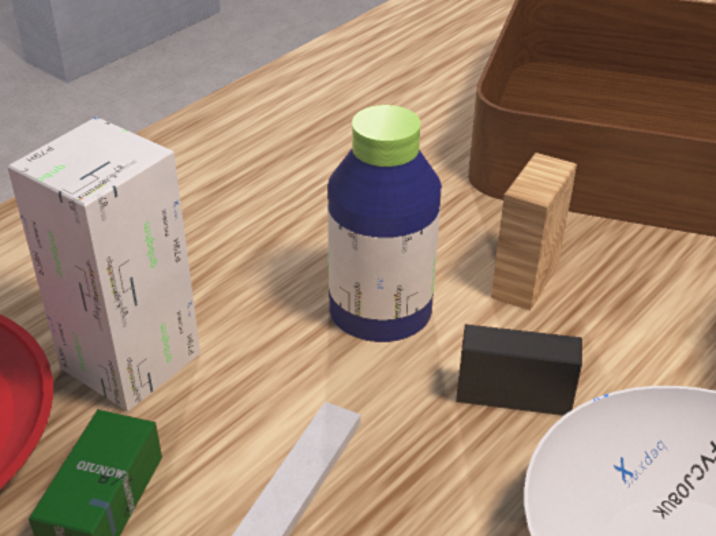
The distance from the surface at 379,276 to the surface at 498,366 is 6.9 cm.
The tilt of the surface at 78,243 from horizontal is 90 degrees.
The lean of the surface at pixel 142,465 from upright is 0 degrees.
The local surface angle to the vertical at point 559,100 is 90 degrees.
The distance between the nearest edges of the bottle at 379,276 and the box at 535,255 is 3.1 cm.
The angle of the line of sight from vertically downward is 51 degrees.
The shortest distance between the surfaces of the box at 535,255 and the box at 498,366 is 5.2 cm.
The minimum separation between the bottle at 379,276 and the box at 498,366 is 3.5 cm.
